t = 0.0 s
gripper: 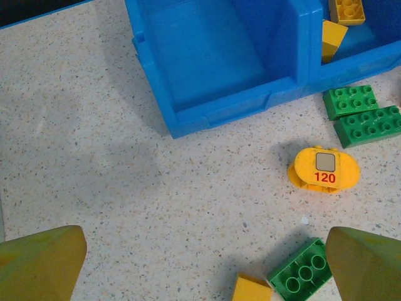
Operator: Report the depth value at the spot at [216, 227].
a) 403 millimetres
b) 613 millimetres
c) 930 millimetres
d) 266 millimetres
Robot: d
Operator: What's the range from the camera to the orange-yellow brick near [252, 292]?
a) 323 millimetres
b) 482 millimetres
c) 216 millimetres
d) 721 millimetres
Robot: c
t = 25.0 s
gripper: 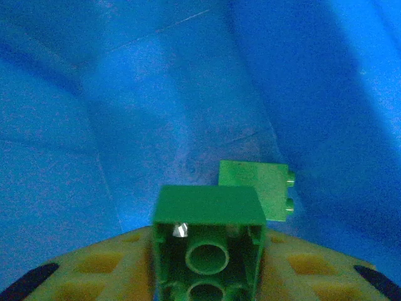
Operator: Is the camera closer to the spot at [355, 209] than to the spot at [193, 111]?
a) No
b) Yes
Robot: b
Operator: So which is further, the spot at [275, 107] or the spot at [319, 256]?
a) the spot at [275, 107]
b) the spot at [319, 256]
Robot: a
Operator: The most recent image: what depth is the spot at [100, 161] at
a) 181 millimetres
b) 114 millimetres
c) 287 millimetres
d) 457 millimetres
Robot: a
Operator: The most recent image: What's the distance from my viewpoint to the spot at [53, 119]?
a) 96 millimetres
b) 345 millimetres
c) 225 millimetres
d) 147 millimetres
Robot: d
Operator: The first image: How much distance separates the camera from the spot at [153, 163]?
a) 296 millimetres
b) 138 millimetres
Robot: a
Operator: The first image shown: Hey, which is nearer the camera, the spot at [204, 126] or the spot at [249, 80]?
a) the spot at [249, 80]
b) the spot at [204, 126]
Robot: b
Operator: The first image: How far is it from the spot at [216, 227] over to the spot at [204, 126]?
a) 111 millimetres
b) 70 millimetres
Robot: a
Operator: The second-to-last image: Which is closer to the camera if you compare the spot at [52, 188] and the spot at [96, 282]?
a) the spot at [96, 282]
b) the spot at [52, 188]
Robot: a
